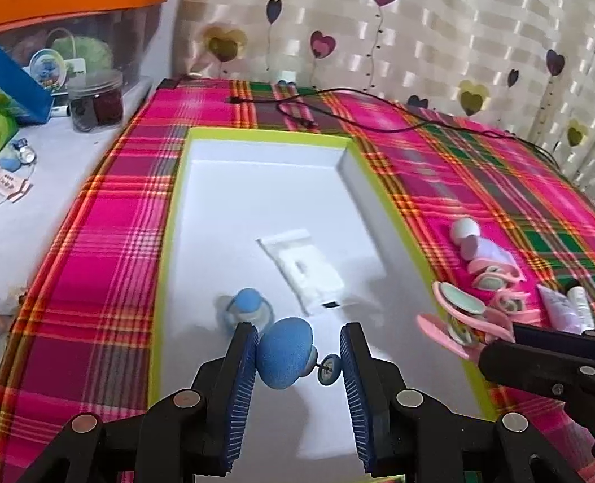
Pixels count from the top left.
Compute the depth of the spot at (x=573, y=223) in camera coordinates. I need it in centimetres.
37.7 centimetres
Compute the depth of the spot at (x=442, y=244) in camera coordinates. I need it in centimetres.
27.7 centimetres
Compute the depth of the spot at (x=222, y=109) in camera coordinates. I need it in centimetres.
42.3 centimetres
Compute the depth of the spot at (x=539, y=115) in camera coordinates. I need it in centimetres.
68.3 centimetres
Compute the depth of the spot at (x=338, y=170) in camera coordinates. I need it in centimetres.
33.1 centimetres
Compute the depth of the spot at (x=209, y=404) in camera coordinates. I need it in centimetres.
7.7 centimetres
